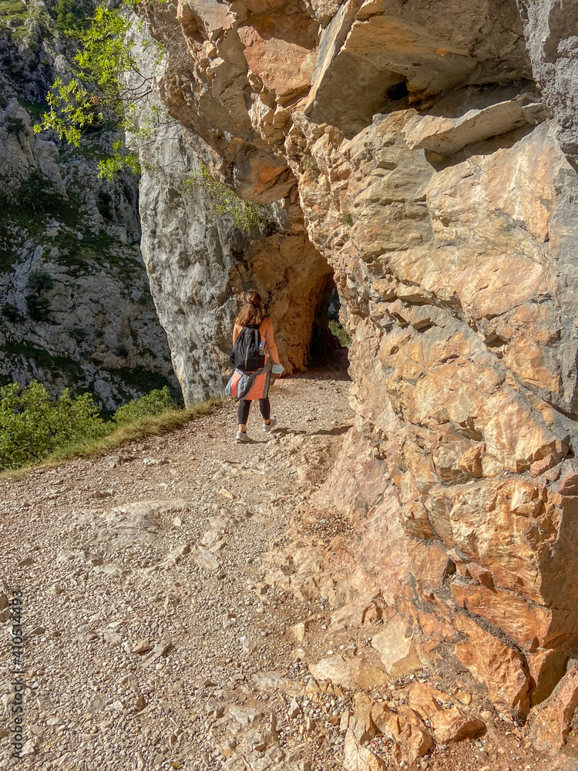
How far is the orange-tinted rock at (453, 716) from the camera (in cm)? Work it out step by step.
Opposite edges: (409, 685), (475, 738)
Physical span: about 39.5 cm
Apparent span = sqrt((475 - 409)^2 + (738 - 685)^2) = 85 px
Focal length: about 510 px
Depth = focal length * physical span / apparent span = 510 * 39.5 / 85 = 237.0 cm
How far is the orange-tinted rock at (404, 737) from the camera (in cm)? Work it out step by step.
Opposite edges: (375, 703), (410, 765)
Physical span: about 32.8 cm
Apparent span = sqrt((410 - 375)^2 + (765 - 703)^2) = 71 px
Depth = focal length * physical span / apparent span = 510 * 32.8 / 71 = 235.6 cm
